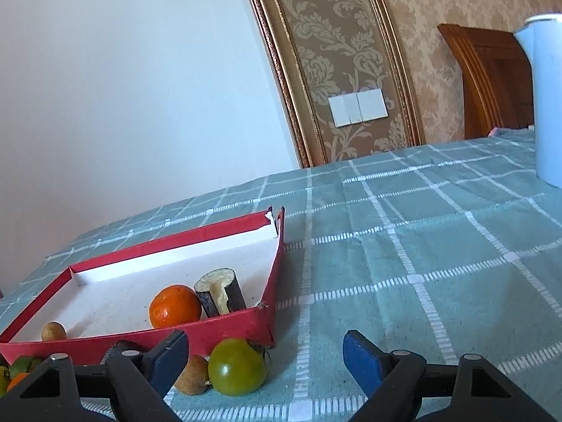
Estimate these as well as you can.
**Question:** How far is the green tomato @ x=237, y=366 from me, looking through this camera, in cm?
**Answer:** I'd say 17.1 centimeters.

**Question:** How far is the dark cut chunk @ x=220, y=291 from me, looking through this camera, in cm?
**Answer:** I'd say 24.6 centimeters.

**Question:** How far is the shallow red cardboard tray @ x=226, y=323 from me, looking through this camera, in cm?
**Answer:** I'd say 20.6 centimeters.

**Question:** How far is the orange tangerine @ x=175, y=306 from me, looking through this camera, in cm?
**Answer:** I'd say 23.8 centimeters.

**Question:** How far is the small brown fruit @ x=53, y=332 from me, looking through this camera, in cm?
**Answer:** I'd say 27.0 centimeters.

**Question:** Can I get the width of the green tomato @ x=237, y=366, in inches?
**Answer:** About 1.3 inches, judging by the image.

